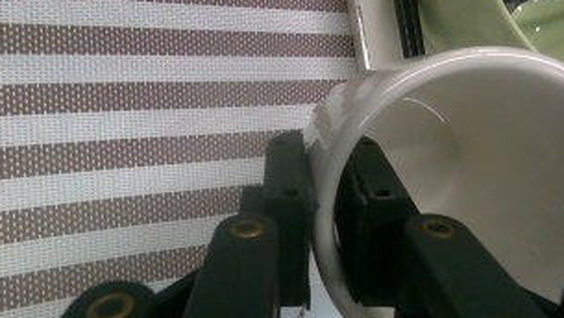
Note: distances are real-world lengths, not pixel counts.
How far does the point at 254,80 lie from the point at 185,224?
0.069 meters

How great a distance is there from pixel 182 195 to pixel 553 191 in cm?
13.2

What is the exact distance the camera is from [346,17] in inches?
7.79

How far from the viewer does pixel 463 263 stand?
6.4 centimetres

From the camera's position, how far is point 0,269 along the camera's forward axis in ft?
0.462

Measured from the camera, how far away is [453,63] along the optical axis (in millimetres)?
87

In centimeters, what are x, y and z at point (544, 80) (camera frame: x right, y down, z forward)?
(6.1, -1.8, 9.2)

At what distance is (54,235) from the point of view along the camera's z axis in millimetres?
147

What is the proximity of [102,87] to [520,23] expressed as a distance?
22.2 cm

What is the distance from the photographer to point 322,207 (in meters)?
0.087

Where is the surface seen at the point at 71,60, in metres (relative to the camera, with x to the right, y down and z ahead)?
(-0.081, -0.038, 0.151)

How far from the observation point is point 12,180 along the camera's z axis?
0.469 feet

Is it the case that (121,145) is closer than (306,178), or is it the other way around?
(306,178)

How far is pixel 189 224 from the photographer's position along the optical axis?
0.543 feet

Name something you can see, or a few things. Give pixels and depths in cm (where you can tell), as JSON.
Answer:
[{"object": "white mug", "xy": [489, 176], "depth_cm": 16.0}, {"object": "striped placemat", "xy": [119, 58], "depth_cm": 15.8}, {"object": "green bowl", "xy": [555, 2]}]

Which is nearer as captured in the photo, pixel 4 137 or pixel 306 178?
pixel 306 178

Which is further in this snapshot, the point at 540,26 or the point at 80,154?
the point at 540,26

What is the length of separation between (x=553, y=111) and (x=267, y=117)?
109mm
